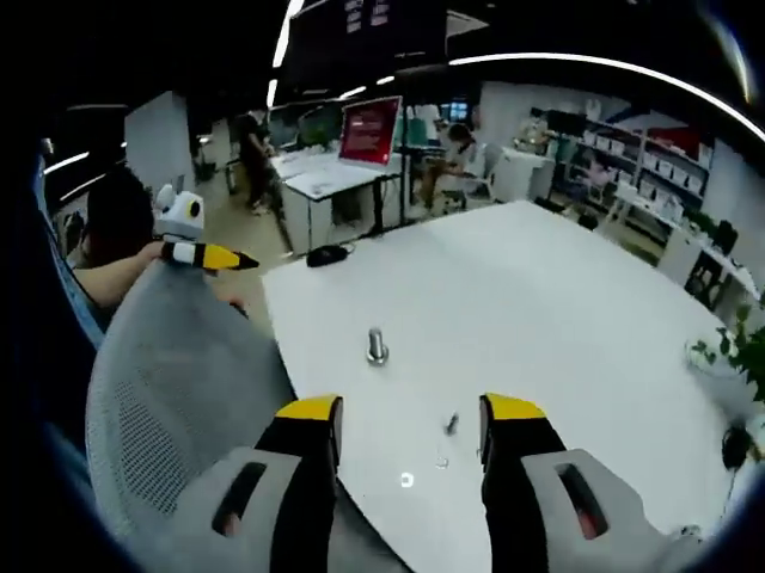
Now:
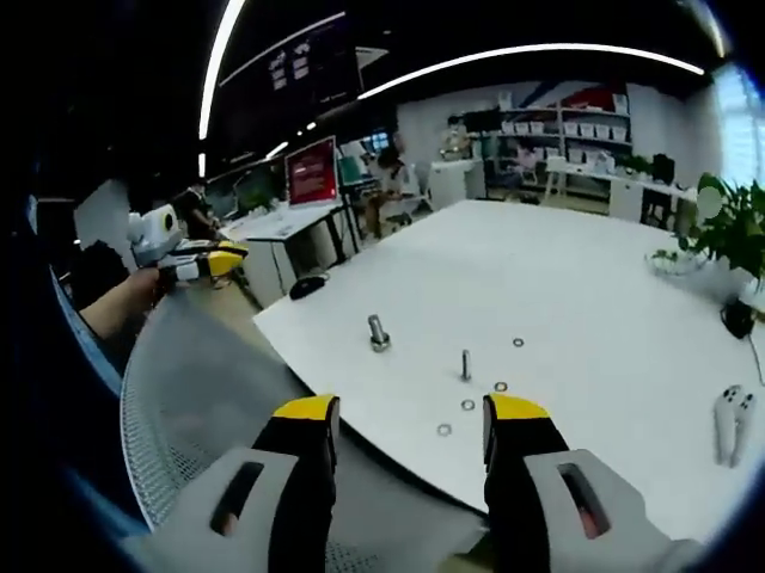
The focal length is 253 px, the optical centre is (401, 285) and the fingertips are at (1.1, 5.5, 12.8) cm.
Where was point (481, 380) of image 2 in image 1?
[463, 441]
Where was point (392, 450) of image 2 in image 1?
[354, 488]
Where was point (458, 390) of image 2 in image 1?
[439, 442]
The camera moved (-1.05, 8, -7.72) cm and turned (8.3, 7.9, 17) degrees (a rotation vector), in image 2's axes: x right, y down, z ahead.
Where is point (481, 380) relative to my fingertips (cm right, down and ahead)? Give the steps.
Match in image 1: (463, 441)
Lens distortion: too large to triangulate
Estimated depth ≈ 35.1 cm
Right of the camera ≈ 12.1 cm
Down from the camera ≈ 14.3 cm
From the fingertips = (right, down, depth) - fingertips = (12.1, 14.3, 35.1) - (1.1, 5.5, 12.8) = (11.0, 8.8, 22.3) cm
Is that point where the fingertips would close? no
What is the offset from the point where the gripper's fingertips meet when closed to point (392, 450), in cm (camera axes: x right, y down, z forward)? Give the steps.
Match in image 1: (354, 488)
Lens distortion: too large to triangulate
Estimated depth ≈ 27.6 cm
Right of the camera ≈ -1.1 cm
Down from the camera ≈ 21.3 cm
From the fingertips = (right, down, depth) - fingertips = (-1.1, 21.3, 27.6) - (1.1, 5.5, 12.8) = (-2.2, 15.8, 14.8) cm
Is that point where the fingertips would close? no
